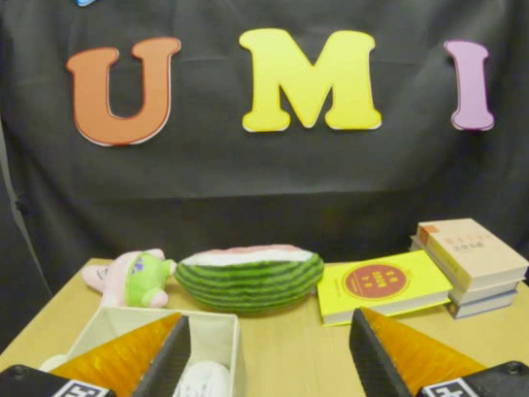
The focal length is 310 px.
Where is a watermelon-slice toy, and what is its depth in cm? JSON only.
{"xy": [249, 278], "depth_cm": 52.3}
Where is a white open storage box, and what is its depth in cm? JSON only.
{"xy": [224, 331], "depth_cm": 33.9}
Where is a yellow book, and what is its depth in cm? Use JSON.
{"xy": [380, 284], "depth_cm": 58.0}
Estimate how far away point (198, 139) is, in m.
0.739
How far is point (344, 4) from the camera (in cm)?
66.7
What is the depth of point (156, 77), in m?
0.695
